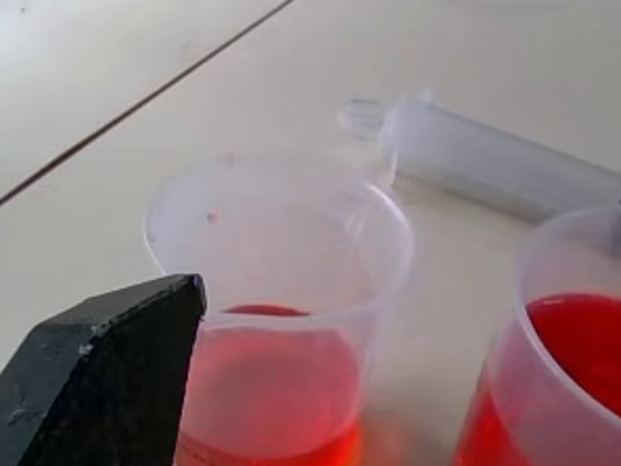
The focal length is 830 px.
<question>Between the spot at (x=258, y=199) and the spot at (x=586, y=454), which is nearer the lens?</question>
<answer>The spot at (x=586, y=454)</answer>
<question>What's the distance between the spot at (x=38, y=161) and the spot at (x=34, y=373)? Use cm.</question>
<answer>33.1 cm</answer>
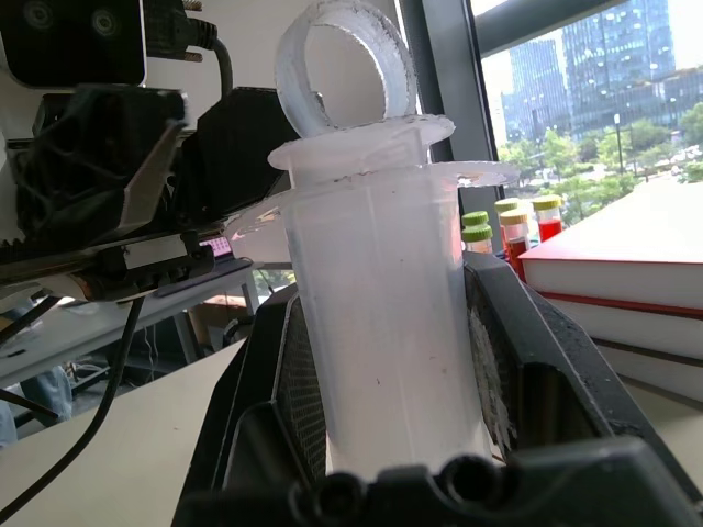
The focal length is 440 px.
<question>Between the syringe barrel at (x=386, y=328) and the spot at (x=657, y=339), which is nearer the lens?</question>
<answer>The syringe barrel at (x=386, y=328)</answer>
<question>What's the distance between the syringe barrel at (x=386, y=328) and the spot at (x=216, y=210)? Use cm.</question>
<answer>9.1 cm</answer>
